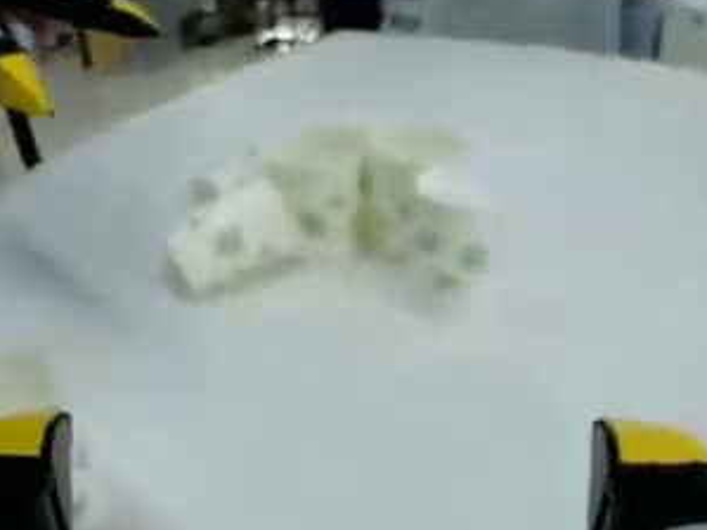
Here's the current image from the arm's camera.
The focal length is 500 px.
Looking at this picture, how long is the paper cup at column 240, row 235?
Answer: 8.5 centimeters.
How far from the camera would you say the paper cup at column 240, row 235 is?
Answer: 32.5 centimeters.
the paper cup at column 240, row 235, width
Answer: 5.7 centimeters.
